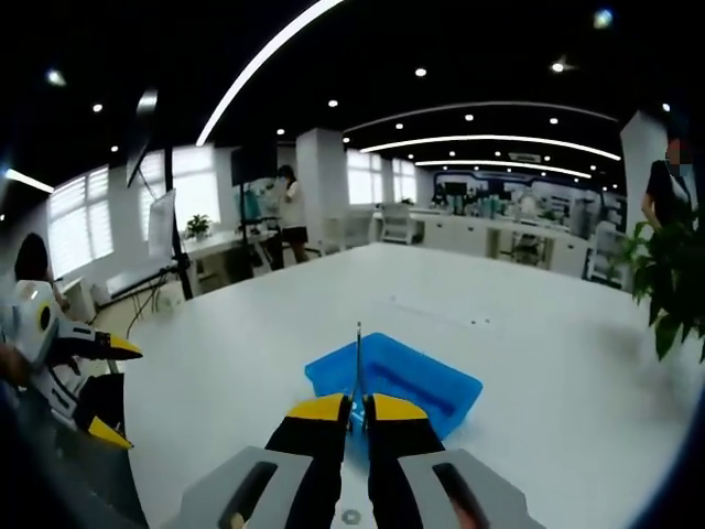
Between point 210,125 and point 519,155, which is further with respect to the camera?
point 519,155

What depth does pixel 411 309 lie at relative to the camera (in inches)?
19.29

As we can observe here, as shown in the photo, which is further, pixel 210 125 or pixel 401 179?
pixel 401 179

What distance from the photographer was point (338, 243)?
8.094 ft

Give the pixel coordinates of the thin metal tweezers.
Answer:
(359, 367)

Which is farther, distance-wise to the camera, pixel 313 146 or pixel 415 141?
pixel 415 141

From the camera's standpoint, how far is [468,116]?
8.741ft

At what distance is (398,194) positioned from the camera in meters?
5.59

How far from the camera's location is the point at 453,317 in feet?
1.45

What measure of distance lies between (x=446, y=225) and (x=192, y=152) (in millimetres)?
4380

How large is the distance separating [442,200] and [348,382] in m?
5.57

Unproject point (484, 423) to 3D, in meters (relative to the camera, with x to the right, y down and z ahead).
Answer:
(0.148, 0.161, 0.203)

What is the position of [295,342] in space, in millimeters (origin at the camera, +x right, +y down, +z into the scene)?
(-105, 103, 394)

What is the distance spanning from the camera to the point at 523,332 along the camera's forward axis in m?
0.36

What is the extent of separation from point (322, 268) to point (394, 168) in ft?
18.09

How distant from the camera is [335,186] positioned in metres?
4.14

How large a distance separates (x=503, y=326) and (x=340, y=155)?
14.742 feet

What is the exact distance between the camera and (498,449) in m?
0.17
